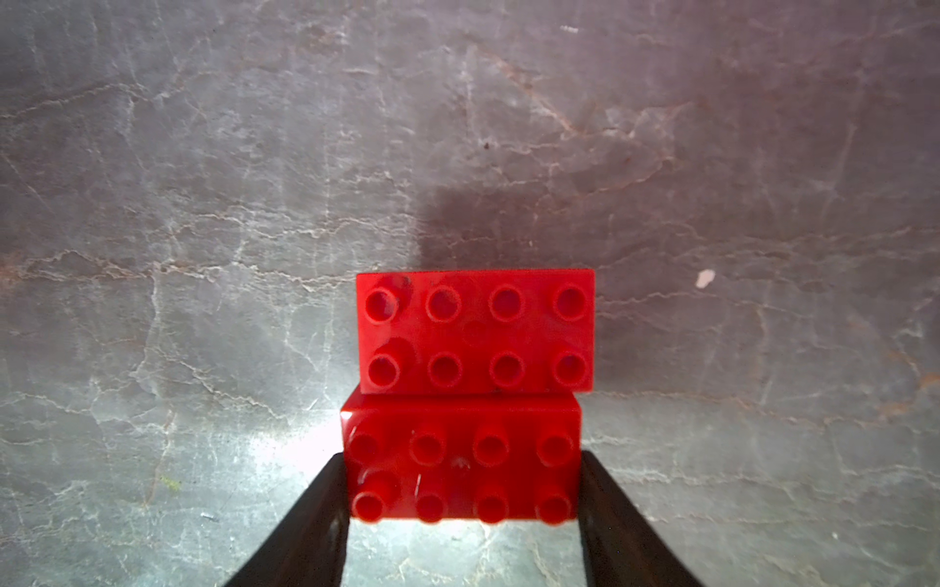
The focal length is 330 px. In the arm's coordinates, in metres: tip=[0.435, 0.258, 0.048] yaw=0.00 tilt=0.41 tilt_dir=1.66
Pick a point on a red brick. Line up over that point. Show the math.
Red brick: at (461, 436)
Going straight down, the gripper lands at: (466, 475)
Gap right in the image ~ -0.001 m
Gap up in the image ~ 0.015 m
Image right, in the arm's axes = (cos(yaw), sin(yaw)) = (cos(0.00), sin(0.00)) = (1.000, 0.000)
Image up, in the arm's axes = (-sin(yaw), cos(yaw)) = (0.000, 1.000)
Move = gap right * image right + gap up * image up = -0.001 * (1.000, 0.000) + 0.015 * (0.000, 1.000) = (-0.001, 0.015) m
Goal = tip + move = (0.435, 0.258) + (-0.001, 0.015) = (0.434, 0.273) m
Length of the move = sqrt((-0.001)**2 + 0.015**2) = 0.015 m
Lined up before the move (within 0.02 m)? 0.015 < 0.02, so yes
